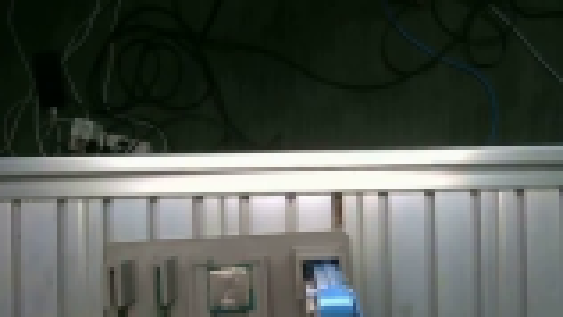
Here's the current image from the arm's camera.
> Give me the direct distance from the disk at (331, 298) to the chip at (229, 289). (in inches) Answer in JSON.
{"estimate_in": 6.1}
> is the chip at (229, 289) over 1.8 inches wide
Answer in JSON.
{"estimate": false}
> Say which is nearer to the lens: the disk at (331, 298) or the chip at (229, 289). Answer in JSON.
{"estimate": "disk"}
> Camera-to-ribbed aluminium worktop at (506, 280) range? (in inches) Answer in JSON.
{"estimate_in": 13.7}
